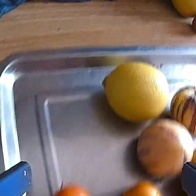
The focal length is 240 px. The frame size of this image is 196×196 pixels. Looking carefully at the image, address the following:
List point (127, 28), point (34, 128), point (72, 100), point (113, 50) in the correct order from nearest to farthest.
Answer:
point (34, 128) → point (72, 100) → point (113, 50) → point (127, 28)

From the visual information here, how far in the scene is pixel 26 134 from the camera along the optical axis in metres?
0.205

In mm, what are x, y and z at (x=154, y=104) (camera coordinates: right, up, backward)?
(50, -6, -207)

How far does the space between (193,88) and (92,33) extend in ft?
0.449

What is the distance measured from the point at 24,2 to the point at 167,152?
9.87 inches

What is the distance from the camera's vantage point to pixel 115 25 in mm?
299

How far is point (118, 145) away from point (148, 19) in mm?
196

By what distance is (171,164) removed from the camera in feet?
0.599

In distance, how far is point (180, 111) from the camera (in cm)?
21.8

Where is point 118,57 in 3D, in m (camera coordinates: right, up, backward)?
(0.023, 0.045, -0.259)

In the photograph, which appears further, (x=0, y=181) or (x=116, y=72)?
(x=116, y=72)

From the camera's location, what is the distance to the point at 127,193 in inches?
7.19

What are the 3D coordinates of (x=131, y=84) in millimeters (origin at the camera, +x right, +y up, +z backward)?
(29, 11, -202)

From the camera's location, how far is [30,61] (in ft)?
0.754

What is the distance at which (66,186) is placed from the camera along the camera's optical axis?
19.2 cm

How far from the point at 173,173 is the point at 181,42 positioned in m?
0.202

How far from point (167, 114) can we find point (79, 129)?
9.6cm

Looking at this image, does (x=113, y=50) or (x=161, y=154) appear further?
(x=113, y=50)

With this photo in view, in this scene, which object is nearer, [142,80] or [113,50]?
[142,80]

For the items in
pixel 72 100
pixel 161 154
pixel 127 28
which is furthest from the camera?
pixel 127 28

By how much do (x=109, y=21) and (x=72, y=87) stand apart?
4.64 inches

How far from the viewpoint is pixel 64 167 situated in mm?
200

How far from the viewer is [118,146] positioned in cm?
22.0
